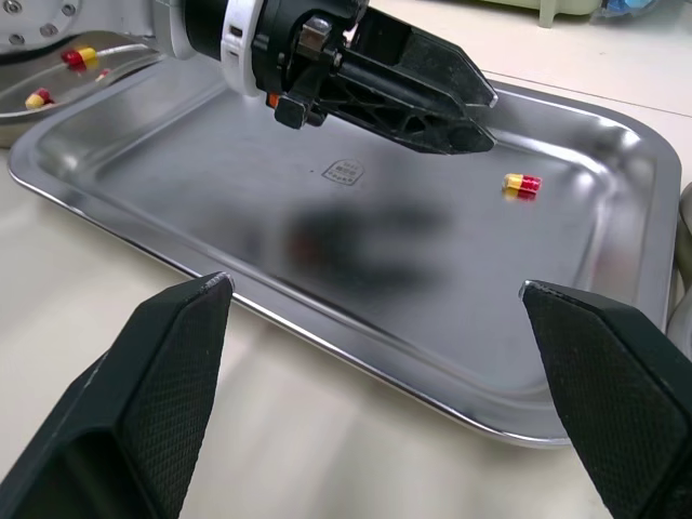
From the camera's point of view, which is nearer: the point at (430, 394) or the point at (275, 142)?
point at (430, 394)
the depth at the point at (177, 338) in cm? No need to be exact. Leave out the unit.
7
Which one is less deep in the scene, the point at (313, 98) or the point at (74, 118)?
point at (313, 98)
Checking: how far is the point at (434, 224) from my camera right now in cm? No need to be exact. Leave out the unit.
21
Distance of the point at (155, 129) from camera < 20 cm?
no
